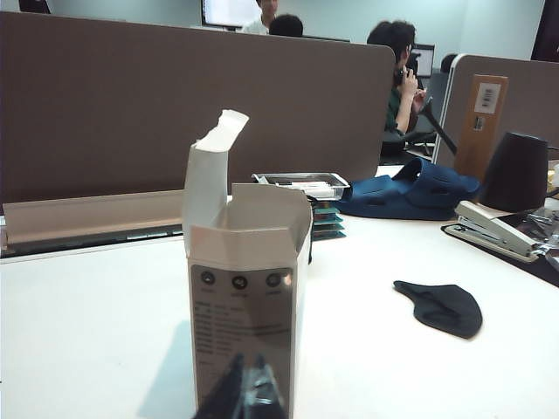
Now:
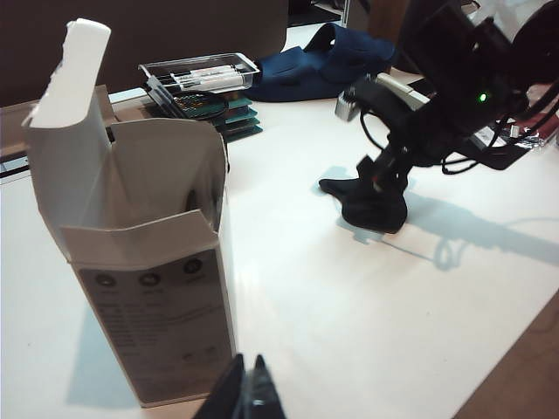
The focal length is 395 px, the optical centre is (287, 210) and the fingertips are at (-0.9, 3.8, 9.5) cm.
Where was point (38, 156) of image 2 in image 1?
[192, 172]
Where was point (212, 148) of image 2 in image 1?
[302, 215]
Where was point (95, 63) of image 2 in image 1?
[237, 129]
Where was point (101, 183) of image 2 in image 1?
[217, 222]
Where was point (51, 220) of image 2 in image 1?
[187, 219]
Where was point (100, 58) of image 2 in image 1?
[240, 129]
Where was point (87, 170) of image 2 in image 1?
[211, 206]
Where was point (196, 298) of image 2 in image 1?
[270, 314]
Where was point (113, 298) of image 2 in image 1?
[208, 296]
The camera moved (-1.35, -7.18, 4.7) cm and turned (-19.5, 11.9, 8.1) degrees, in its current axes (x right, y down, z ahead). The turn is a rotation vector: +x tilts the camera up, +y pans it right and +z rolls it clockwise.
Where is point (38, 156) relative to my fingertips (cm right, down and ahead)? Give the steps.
Same point in image 1: (192, 172)
Lens distortion: small
Corrected for the turn = (192, 172) rotated by (19.5, -11.9, -8.1) degrees = (68, 40)
Disparity in y = 40 - 156 = -116 px
Pixels from centre = 40 - 210 = -170 px
Depth = (focal length * move down - pixels from centre * move ahead) / disparity = (395 * (-7.18) - (-170) * 4.7) / (-116) = (-2836.1 - (-799)) / (-116) = -2037.1 / (-116) = 17.6 cm
Right of the camera = (x - centre x) * depth / focal length = (38 - 287) * 17.6 / 395 = -11.1 cm
Down from the camera = (y - centre y) * depth / focal length = (156 - 210) * 17.6 / 395 = -2.4 cm
Offset = (right, down, depth) - fingertips = (-11.1, -2.4, 17.6) - (-0.9, 3.8, 9.5) = (-10.2, -6.2, 8.1) cm
Would closing now pinch that exact spot? no
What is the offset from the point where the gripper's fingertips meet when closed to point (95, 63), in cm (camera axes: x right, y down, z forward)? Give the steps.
Same point in image 1: (237, 129)
Lens distortion: small
Corrected for the turn = (237, 129) rotated by (19.5, -11.9, -8.1) degrees = (111, -21)
Disparity in y = -21 - 63 = -84 px
Pixels from centre = -21 - 210 = -231 px
Depth = (focal length * move down - pixels from centre * move ahead) / disparity = (395 * (-7.18) - (-231) * 4.7) / (-84) = (-2836.1 - (-1085.7)) / (-84) = -1750.4 / (-84) = 20.8 cm
Right of the camera = (x - centre x) * depth / focal length = (95 - 287) * 20.8 / 395 = -10.1 cm
Down from the camera = (y - centre y) * depth / focal length = (63 - 210) * 20.8 / 395 = -7.7 cm
Offset = (right, down, depth) - fingertips = (-10.1, -7.7, 20.8) - (-0.9, 3.8, 9.5) = (-9.2, -11.5, 11.3) cm
Would closing now pinch that exact spot? no
